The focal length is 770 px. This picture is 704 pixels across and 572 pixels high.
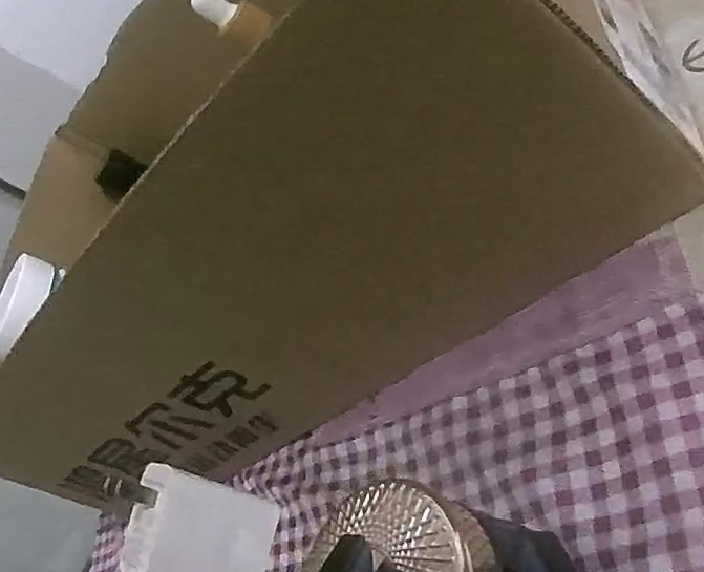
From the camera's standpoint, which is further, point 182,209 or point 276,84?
point 182,209

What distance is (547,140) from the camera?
0.175 metres

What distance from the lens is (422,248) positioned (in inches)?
8.14

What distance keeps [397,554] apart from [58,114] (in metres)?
1.156

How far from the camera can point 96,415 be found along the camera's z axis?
0.282 meters

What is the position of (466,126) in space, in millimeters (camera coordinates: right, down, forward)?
(25, -36, 173)

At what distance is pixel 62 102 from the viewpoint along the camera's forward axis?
1128mm

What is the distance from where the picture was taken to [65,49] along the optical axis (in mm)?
1119

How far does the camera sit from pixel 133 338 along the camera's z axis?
0.793 ft

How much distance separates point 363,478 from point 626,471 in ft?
0.339

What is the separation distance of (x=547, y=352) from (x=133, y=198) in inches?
4.67

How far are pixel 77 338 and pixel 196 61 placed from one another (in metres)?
0.216

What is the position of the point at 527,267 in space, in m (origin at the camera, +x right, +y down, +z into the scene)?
(0.048, -0.006, 0.212)

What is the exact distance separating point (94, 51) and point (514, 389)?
1125 millimetres

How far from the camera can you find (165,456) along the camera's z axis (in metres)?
0.310

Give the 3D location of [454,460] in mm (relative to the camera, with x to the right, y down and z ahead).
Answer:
(30, 51, 224)

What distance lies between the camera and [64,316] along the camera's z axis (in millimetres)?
231

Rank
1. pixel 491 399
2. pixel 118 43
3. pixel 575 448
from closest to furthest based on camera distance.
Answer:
pixel 575 448 < pixel 491 399 < pixel 118 43

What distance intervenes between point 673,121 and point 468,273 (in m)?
0.070

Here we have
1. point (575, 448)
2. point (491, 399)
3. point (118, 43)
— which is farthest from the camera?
point (118, 43)

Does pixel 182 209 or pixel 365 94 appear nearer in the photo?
pixel 365 94

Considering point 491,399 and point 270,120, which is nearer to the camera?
point 270,120

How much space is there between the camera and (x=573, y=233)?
0.660ft
